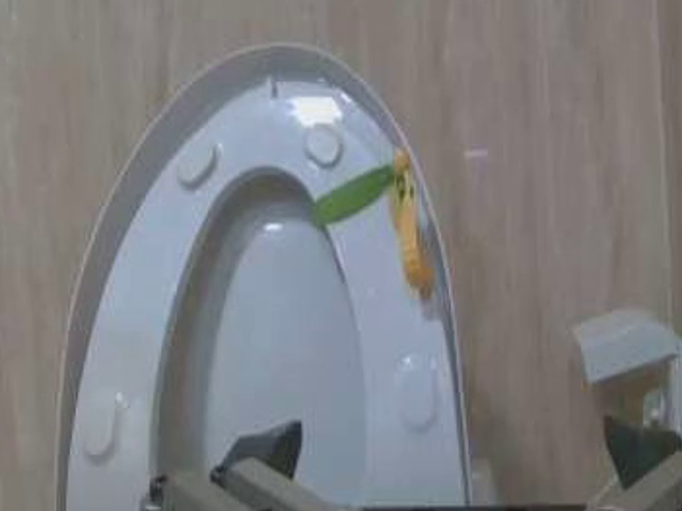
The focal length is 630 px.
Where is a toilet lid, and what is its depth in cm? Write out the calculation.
Location: (228, 315)
Endpoints: (62, 380), (455, 347)
Apparent span = sqrt((455 - 62)^2 + (380 - 347)^2) = 394 px
True span ≈ 38.3 cm
Distance from the camera = focal length * true span / apparent span = 630 * 38.3 / 394 = 61.2 cm
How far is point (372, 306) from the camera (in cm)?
58.2
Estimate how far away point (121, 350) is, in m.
0.60
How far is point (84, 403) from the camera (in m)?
0.59
